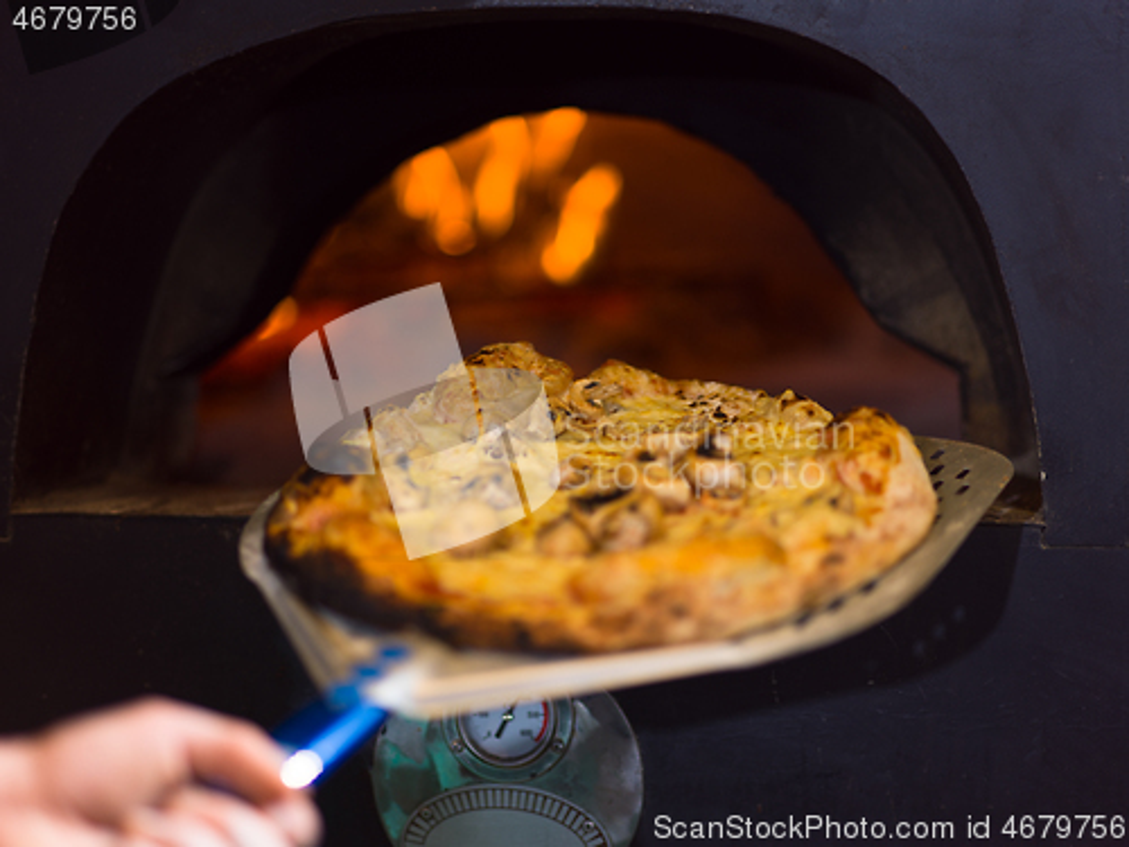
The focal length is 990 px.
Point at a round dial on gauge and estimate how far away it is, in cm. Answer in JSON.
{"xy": [509, 732], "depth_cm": 57.9}
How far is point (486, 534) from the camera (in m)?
0.47
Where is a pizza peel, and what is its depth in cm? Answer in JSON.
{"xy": [552, 676], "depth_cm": 39.9}
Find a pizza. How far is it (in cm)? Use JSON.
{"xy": [604, 516], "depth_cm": 46.9}
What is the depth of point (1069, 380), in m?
0.60
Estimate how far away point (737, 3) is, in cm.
60.7
